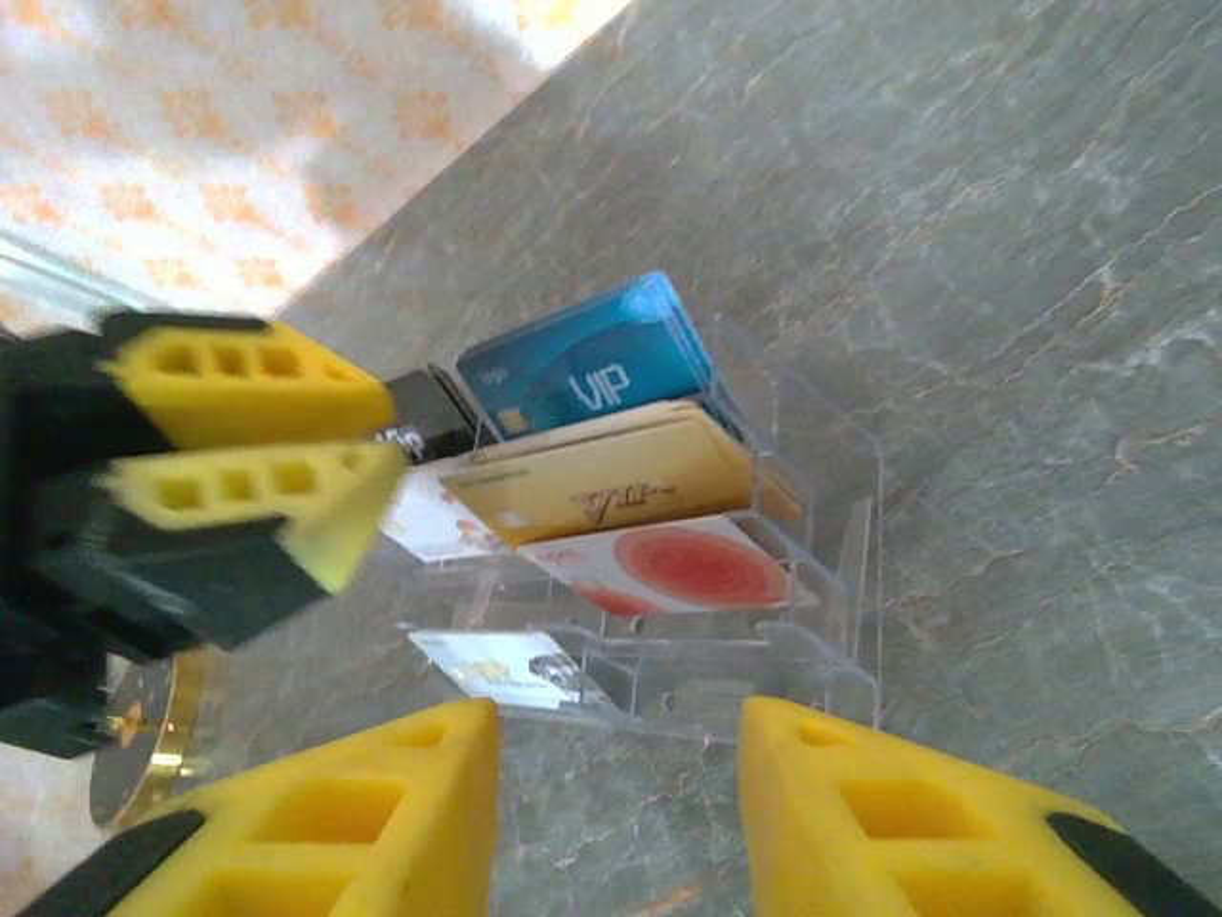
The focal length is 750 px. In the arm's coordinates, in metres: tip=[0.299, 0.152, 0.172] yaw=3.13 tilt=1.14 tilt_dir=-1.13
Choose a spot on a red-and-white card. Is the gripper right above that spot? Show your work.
Red-and-white card: at (669, 570)
Spot straight below the gripper: (1033, 799)
Error right in the picture ≈ -0.075 m
Error up in the picture ≈ 0.067 m
Picture right, in the arm's axes = (cos(yaw), sin(yaw)) = (cos(3.13), sin(3.13)) = (-1.000, 0.012)
Picture up, in the arm's axes = (-sin(yaw), cos(yaw)) = (-0.012, -1.000)
Move = error right × picture right + error up × picture up = -0.075 × (-1.000, 0.012) + 0.067 × (-0.012, -1.000) = (0.074, -0.068) m
New position = tip + move = (0.299, 0.152) + (0.074, -0.068) = (0.373, 0.084) m
Distance to move = √(0.074² + (-0.068)²) = 0.100 m
Lined up (within 0.02 m)? 0.100 ≥ 0.02, so no
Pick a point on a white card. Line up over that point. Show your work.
White card: at (487, 665)
Spot straight below the gripper: (1033, 799)
Error right in the picture ≈ -0.187 m
Error up in the picture ≈ 0.058 m
Picture right, in the arm's axes = (cos(yaw), sin(yaw)) = (cos(3.13), sin(3.13)) = (-1.000, 0.012)
Picture up, in the arm's axes = (-sin(yaw), cos(yaw)) = (-0.012, -1.000)
Move = error right × picture right + error up × picture up = -0.187 × (-1.000, 0.012) + 0.058 × (-0.012, -1.000) = (0.186, -0.060) m
New position = tip + move = (0.299, 0.152) + (0.186, -0.060) = (0.485, 0.092) m
Distance to move = √(0.186² + (-0.060)²) = 0.195 m
Lined up to begin with (within 0.02 m)? 0.195 ≥ 0.02, so no
